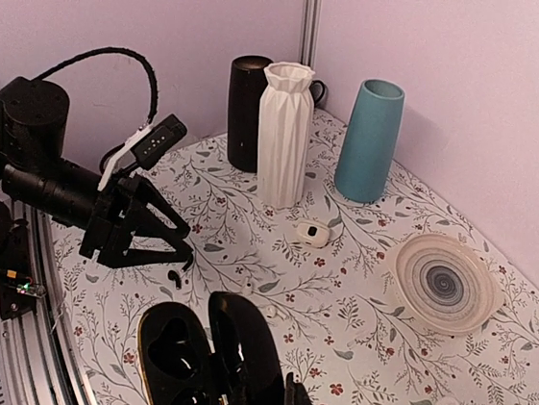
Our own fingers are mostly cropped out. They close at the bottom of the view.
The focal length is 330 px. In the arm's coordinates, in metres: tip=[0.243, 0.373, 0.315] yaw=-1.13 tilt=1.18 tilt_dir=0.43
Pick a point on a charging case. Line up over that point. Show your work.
Charging case: at (202, 370)
Spot straight below the gripper: (269, 396)
Error right in the picture: about -0.021 m
Error up in the picture: about 0.007 m
Picture right, in the arm's axes = (cos(yaw), sin(yaw)) = (cos(-1.13), sin(-1.13)) = (0.427, -0.904)
Picture up, in the arm's axes = (-sin(yaw), cos(yaw)) = (0.904, 0.427)
Move = error right * picture right + error up * picture up = -0.021 * (0.427, -0.904) + 0.007 * (0.904, 0.427) = (-0.003, 0.022) m
New position = tip + move = (0.243, 0.373) + (-0.003, 0.022) = (0.240, 0.395) m
Distance to move = sqrt((-0.003)^2 + 0.022^2) = 0.022 m
Lined up before the move (within 0.02 m)? 0.022 >= 0.02, so no
